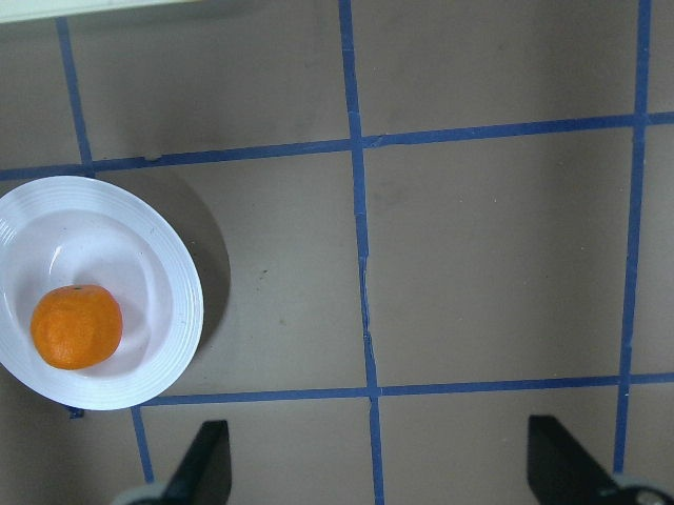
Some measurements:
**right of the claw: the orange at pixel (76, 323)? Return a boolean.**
False

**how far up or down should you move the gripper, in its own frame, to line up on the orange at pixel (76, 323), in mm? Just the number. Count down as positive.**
25

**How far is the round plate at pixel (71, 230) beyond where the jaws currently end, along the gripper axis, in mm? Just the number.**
292

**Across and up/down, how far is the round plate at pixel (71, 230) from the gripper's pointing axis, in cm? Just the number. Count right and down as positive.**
(-25.9, -5.1)

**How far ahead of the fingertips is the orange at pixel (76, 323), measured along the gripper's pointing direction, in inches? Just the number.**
9.8

